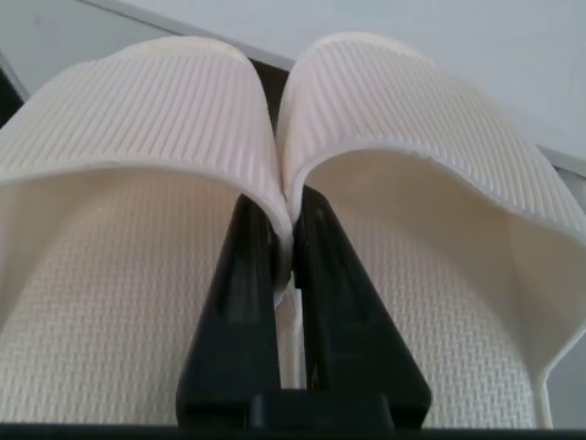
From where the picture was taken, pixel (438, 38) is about 33 cm away.
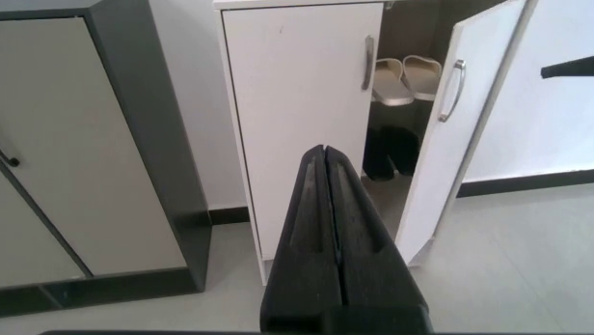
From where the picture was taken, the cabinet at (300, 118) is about 57 cm away.
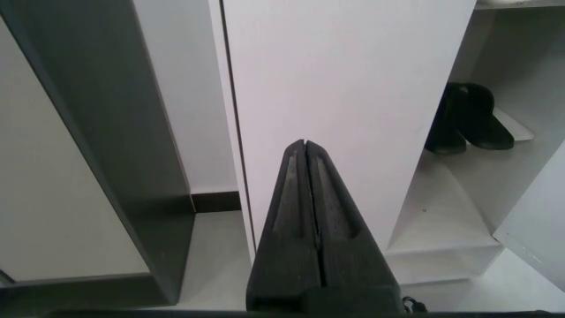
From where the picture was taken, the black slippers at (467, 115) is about 48 cm away.
